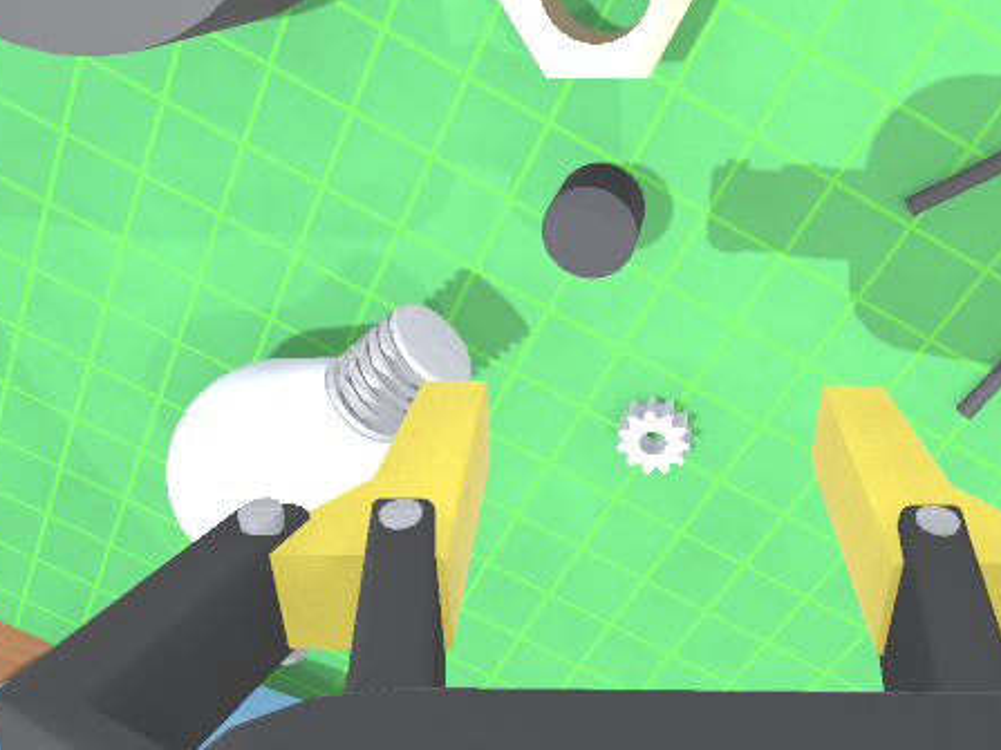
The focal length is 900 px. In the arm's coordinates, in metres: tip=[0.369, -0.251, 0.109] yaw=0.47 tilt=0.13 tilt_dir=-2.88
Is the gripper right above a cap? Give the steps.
Cap: at (594, 220)
Where the gripper would land: (688, 202)
Offset right in the image ≈ -0.021 m
Offset up in the image ≈ 0.001 m
Image right, in the arm's axes = (cos(yaw), sin(yaw)) = (cos(0.47), sin(0.47)) = (0.892, 0.453)
Image up, in the arm's axes = (-sin(yaw), cos(yaw)) = (-0.453, 0.892)
Move = offset right · image right + offset up · image up = -0.021 · (0.892, 0.453) + 0.001 · (-0.453, 0.892) = (-0.019, -0.009) m
Target = tip + move = (0.369, -0.251) + (-0.019, -0.009) = (0.350, -0.260) m
Distance to move = √((-0.019)² + (-0.009)²) = 0.021 m
Lined up (within 0.02 m)? 0.021 ≥ 0.02, so no
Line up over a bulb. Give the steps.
Bulb: at (305, 419)
Where the gripper would land: (688, 202)
Offset right in the image ≈ -0.088 m
Offset up in the image ≈ -0.046 m
Image right, in the arm's axes = (cos(yaw), sin(yaw)) = (cos(0.47), sin(0.47)) = (0.892, 0.453)
Image up, in the arm's axes = (-sin(yaw), cos(yaw)) = (-0.453, 0.892)
Move = offset right · image right + offset up · image up = -0.088 · (0.892, 0.453) + (-0.046) · (-0.453, 0.892) = (-0.058, -0.081) m
Target = tip + move = (0.369, -0.251) + (-0.058, -0.081) = (0.311, -0.332) m
Distance to move = √((-0.058)² + (-0.081)²) = 0.100 m
Lined up before the move (within 0.02 m)? 0.100 ≥ 0.02, so no
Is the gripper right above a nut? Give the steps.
Nut: at (578, 41)
Where the gripper would land: (688, 202)
Offset right in the image ≈ -0.024 m
Offset up in the image ≈ 0.040 m
Image right, in the arm's axes = (cos(yaw), sin(yaw)) = (cos(0.47), sin(0.47)) = (0.892, 0.453)
Image up, in the arm's axes = (-sin(yaw), cos(yaw)) = (-0.453, 0.892)
Move = offset right · image right + offset up · image up = -0.024 · (0.892, 0.453) + 0.040 · (-0.453, 0.892) = (-0.040, 0.025) m
Target = tip + move = (0.369, -0.251) + (-0.040, 0.025) = (0.329, -0.226) m
Distance to move = √((-0.040)² + 0.025²) = 0.047 m
Lined up (within 0.02 m)? 0.047 ≥ 0.02, so no
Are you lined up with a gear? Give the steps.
Gear: at (650, 446)
Where the gripper would land: (688, 202)
Offset right in the image ≈ -0.007 m
Offset up in the image ≈ -0.071 m
Image right, in the arm's axes = (cos(yaw), sin(yaw)) = (cos(0.47), sin(0.47)) = (0.892, 0.453)
Image up, in the arm's axes = (-sin(yaw), cos(yaw)) = (-0.453, 0.892)
Move = offset right · image right + offset up · image up = -0.007 · (0.892, 0.453) + (-0.071) · (-0.453, 0.892) = (0.026, -0.067) m
Target = tip + move = (0.369, -0.251) + (0.026, -0.067) = (0.395, -0.318) m
Distance to move = √(0.026² + (-0.067)²) = 0.072 m
Lined up (within 0.02 m)? 0.072 ≥ 0.02, so no
